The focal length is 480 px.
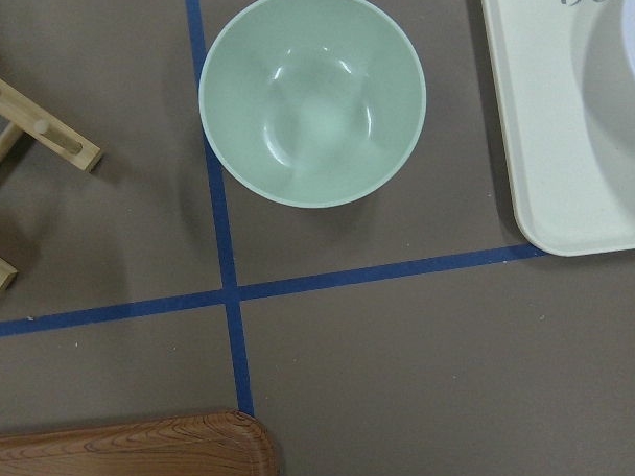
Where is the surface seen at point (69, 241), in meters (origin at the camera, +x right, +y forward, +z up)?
(-0.171, 0.335, -0.003)

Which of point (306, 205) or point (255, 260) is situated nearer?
point (306, 205)

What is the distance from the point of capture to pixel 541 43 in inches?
13.59

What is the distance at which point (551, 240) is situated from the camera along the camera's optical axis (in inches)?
12.93

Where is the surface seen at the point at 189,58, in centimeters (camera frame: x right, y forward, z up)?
(-9.1, 34.6, 12.7)

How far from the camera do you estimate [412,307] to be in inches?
13.07

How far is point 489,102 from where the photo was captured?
0.341 meters

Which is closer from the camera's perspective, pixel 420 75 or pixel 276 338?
pixel 420 75

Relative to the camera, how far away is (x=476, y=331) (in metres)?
0.331

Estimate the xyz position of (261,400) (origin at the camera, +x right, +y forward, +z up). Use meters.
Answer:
(-0.038, 0.326, -0.109)

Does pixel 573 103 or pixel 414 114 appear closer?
pixel 414 114

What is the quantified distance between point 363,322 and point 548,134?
0.184 meters

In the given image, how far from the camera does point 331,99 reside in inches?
12.92

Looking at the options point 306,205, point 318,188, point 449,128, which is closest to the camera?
point 306,205

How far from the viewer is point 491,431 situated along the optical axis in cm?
32.5

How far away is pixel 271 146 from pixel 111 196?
117mm

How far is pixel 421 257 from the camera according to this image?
0.335 metres

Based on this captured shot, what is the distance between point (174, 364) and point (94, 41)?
0.775 feet

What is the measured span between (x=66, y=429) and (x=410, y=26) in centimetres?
36.6

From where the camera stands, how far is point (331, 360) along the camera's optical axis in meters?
0.329

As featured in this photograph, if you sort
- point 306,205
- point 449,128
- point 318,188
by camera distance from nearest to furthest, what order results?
point 306,205
point 318,188
point 449,128

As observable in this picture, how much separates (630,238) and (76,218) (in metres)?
0.381

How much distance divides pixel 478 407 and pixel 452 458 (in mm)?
38
